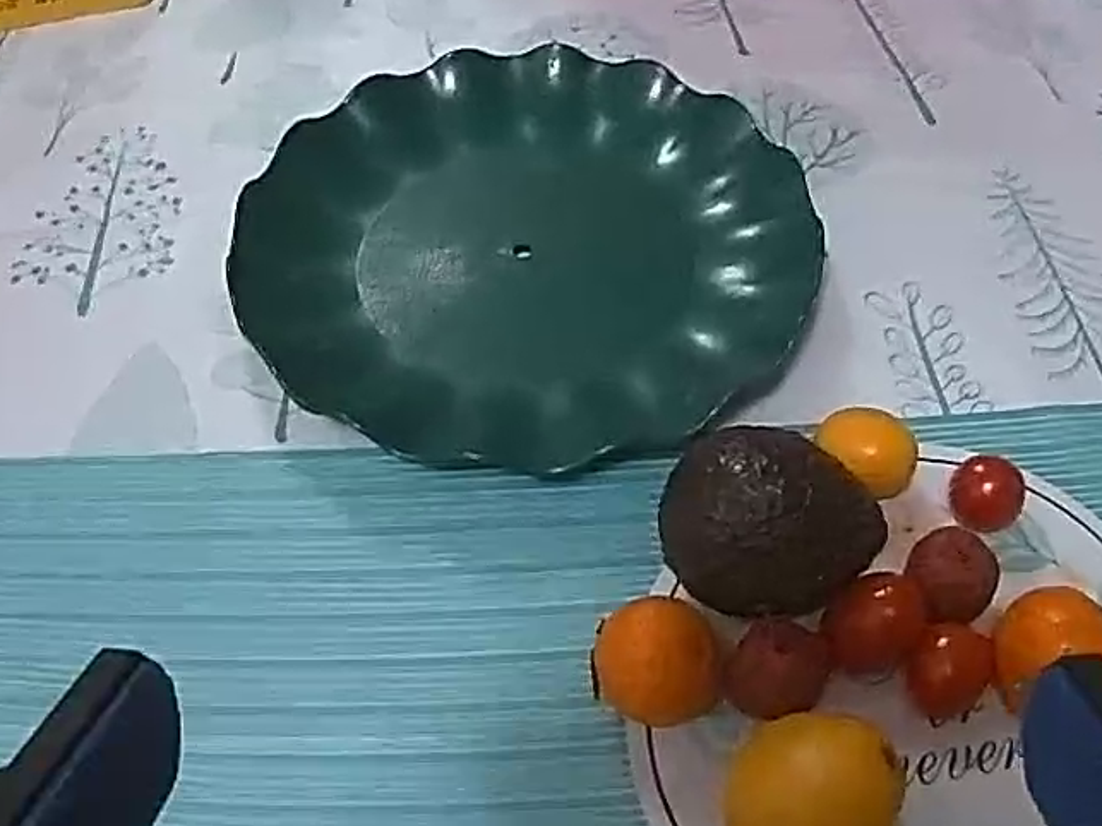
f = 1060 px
Query: Suppose a life-size photo of the green plate at (532, 264) is scaled to the real-world size of the dark avocado. Does it get enlarged? Format: JSON
Result: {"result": "no"}
Query: Which of the dark avocado or the green plate at (532, 264) would a compact lightbox less easily hold for photographing? Format: JSON
Result: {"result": "the green plate"}
Query: Swinging the camera to the left, is the dark avocado lost from view later or earlier than the middle of the current shot? Format: JSON
Result: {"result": "earlier"}
